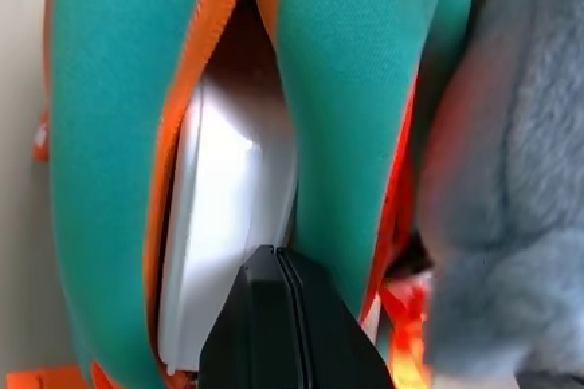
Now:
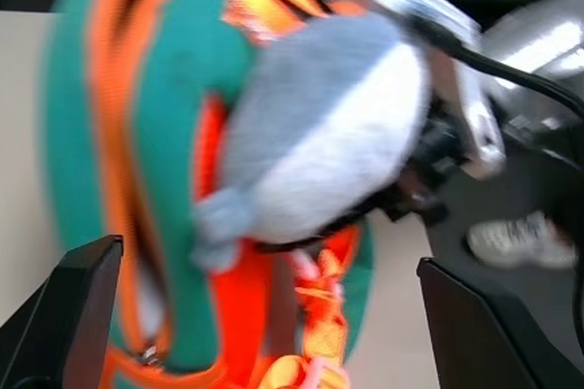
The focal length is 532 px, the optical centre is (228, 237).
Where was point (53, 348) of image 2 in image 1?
on the gripper
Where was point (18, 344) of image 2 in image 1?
on the gripper
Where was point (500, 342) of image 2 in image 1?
on the gripper
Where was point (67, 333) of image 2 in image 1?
on the gripper
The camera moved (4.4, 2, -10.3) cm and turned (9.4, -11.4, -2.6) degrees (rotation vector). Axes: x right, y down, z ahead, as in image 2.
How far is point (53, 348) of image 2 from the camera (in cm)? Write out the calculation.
In image 1: it moves with the camera, so can't triangulate
Depth ≈ 8.3 cm
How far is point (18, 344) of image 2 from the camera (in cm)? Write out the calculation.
In image 1: it moves with the camera, so can't triangulate
Depth ≈ 8.3 cm
